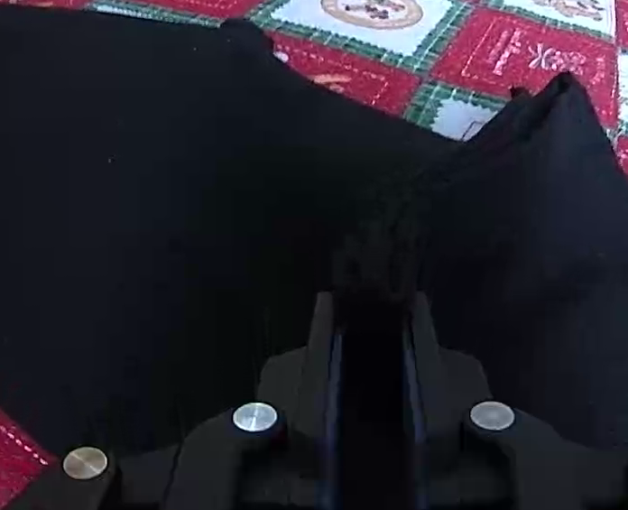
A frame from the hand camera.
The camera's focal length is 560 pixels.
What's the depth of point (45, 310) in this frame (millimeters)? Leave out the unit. 159
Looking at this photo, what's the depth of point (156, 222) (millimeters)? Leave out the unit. 170
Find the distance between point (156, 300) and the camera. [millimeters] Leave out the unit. 156
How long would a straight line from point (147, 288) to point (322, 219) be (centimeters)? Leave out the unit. 5.5
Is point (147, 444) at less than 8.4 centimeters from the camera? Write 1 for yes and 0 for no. 0
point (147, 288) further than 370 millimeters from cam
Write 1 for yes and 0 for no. 0
